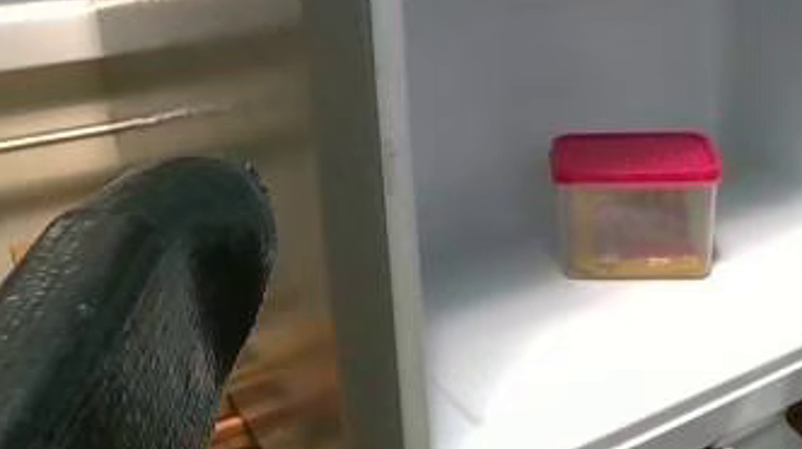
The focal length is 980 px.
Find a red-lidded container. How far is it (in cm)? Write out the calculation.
Pixel: (638, 189)
Endpoints: (559, 203), (713, 203)
Size in the image = 713 − 559 = 154 px
Actual size ≈ 8.4 cm
Distance = focal length × actual size ÷ size in the image = 980 × 8.4 ÷ 154 = 53.5 cm
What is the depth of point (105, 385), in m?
0.064
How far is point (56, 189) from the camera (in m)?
0.703
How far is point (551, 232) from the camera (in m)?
0.592
